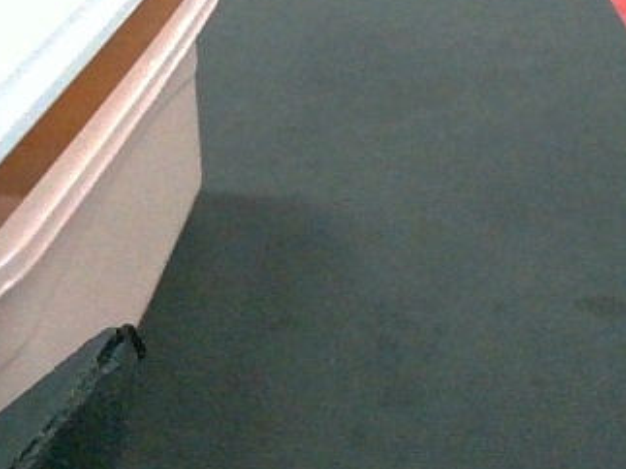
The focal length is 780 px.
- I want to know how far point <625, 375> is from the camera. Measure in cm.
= 38.0
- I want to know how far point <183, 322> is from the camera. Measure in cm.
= 42.6
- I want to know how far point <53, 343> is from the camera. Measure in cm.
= 30.6
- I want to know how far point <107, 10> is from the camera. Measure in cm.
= 32.6
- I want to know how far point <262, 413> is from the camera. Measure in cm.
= 37.4
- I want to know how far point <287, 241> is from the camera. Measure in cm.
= 48.2
